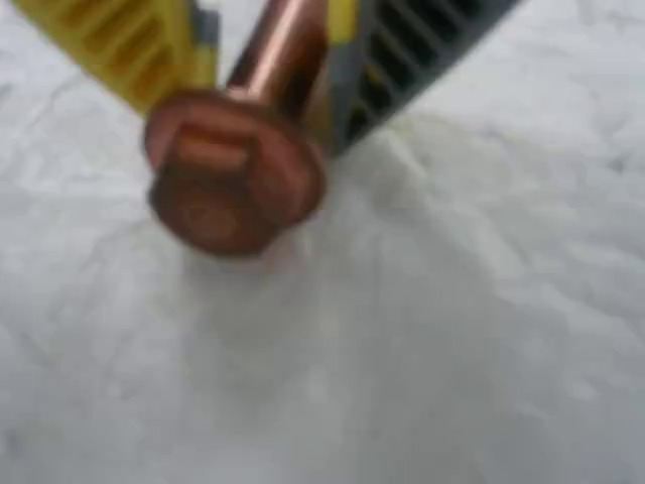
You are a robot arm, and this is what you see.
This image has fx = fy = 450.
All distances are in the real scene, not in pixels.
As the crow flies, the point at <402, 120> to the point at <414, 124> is 0.3 cm.
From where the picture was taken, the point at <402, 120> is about 11.8 cm away.
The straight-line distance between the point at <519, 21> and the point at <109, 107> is 10.5 cm.
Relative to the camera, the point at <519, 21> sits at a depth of 10.6 cm.
